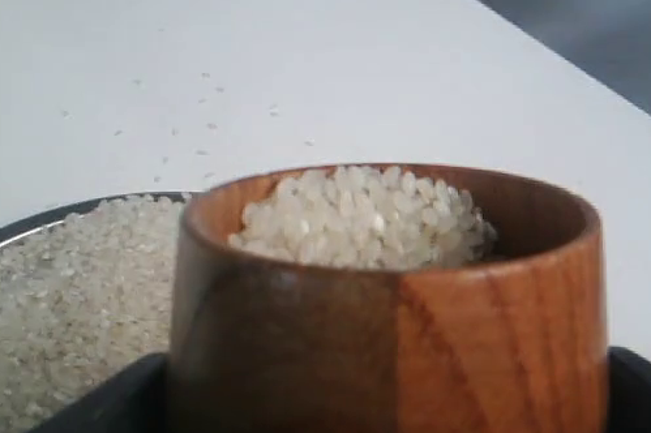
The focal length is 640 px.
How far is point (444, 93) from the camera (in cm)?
43.0
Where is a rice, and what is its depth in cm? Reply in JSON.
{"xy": [56, 313], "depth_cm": 24.0}
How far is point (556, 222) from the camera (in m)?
0.115
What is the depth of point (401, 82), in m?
0.426
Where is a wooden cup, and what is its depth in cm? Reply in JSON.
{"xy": [386, 432], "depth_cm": 7.7}
